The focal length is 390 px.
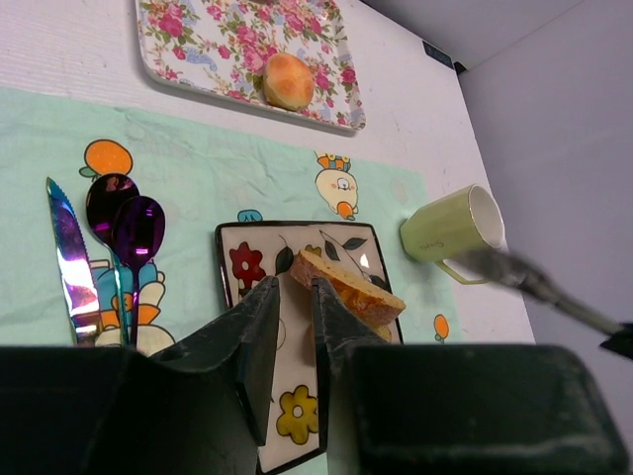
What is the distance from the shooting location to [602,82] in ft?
2.257

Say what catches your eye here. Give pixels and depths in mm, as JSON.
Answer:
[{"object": "slice", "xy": [346, 285], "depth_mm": 343}, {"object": "iridescent knife", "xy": [68, 259], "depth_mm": 274}]

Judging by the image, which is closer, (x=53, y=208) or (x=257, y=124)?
(x=53, y=208)

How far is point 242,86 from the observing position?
1.378 feet

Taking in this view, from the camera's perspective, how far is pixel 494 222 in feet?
1.564

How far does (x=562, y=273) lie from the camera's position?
73.4 centimetres

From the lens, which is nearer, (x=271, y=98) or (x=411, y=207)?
(x=271, y=98)

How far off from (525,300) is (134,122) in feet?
2.523

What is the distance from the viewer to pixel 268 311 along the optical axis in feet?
0.355

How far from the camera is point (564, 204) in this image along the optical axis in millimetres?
733

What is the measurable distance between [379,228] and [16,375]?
0.489 metres

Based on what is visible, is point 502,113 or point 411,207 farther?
point 502,113

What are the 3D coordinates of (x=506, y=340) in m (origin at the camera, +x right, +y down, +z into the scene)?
(0.333, 0.168, 0.649)

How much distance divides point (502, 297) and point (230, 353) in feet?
2.319

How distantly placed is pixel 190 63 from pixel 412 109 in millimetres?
407

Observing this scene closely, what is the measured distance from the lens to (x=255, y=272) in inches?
14.04

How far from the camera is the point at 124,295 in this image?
0.950ft

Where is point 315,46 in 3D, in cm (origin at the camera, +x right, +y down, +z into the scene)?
(0.8, -26.5, 52.4)
